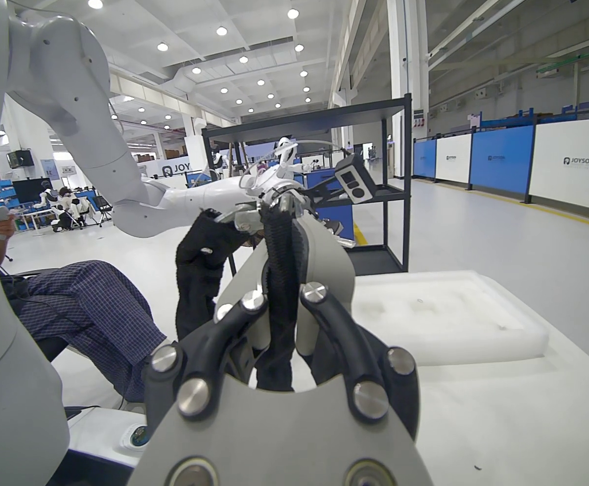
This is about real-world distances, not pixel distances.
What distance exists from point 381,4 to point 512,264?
516.5cm

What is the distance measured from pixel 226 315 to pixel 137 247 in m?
3.691

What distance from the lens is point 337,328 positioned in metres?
0.075

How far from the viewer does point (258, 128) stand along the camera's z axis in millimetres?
975

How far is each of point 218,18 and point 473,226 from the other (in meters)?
5.771

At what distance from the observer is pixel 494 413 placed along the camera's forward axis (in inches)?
10.56

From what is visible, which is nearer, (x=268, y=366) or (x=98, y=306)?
(x=268, y=366)

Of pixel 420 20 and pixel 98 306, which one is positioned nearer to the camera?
pixel 98 306

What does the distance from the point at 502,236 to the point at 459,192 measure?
2125 millimetres

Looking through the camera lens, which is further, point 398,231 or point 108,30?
point 108,30

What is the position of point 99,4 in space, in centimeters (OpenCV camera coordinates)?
(-326.5, -401.1, 334.6)

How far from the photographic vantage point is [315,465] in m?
0.048

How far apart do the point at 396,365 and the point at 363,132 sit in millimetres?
6497

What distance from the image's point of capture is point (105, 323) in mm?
777

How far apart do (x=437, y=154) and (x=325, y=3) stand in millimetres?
3716

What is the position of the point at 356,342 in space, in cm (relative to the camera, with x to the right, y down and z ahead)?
(1.8, 3.0, 7.0)

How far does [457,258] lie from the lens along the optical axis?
194.3cm

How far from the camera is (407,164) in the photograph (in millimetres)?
839

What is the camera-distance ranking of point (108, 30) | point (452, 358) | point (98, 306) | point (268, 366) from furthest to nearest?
1. point (108, 30)
2. point (98, 306)
3. point (452, 358)
4. point (268, 366)

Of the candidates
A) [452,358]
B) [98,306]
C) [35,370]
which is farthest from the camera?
[98,306]

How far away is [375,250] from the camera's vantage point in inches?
49.58

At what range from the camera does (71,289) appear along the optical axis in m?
0.766

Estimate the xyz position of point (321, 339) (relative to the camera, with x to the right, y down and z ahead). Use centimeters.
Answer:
(0.9, 3.4, 8.2)
